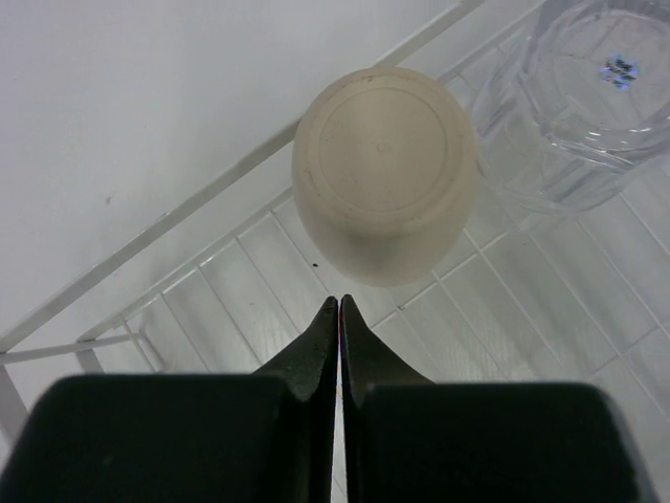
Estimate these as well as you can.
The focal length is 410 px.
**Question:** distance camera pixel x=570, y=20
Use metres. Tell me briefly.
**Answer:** 0.144 m.

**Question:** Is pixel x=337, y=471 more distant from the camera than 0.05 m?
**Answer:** yes

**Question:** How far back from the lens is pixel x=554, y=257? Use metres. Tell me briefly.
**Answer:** 0.255 m, roughly.

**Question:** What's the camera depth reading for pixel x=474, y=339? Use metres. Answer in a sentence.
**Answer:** I'd say 0.255 m.

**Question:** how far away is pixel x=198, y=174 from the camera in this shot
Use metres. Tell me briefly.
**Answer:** Depth: 0.282 m.

